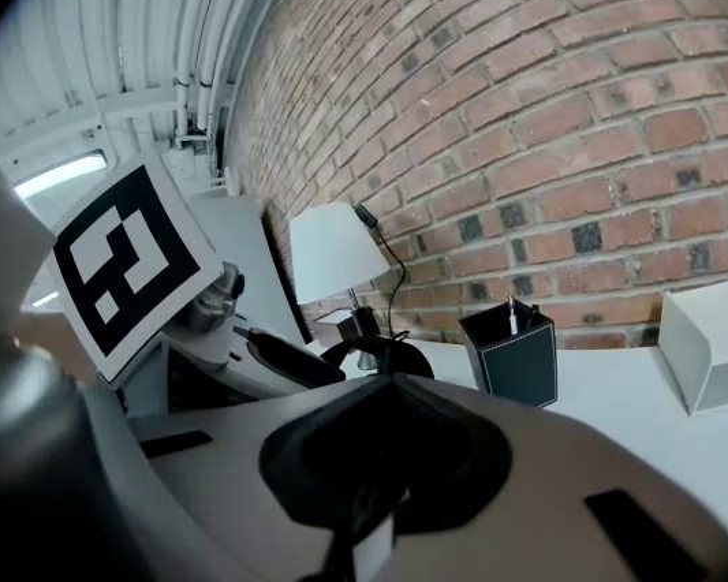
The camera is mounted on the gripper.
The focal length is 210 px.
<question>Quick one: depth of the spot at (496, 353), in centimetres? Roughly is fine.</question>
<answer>17 centimetres</answer>
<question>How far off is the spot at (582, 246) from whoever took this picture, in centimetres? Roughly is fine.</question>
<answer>19 centimetres</answer>
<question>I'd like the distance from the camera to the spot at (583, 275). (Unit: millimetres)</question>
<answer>199 millimetres</answer>
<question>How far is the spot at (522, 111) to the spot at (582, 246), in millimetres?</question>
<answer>216 millimetres</answer>
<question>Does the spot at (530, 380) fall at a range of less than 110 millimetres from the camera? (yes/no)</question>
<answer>No</answer>
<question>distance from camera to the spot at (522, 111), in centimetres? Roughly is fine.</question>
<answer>18 centimetres</answer>
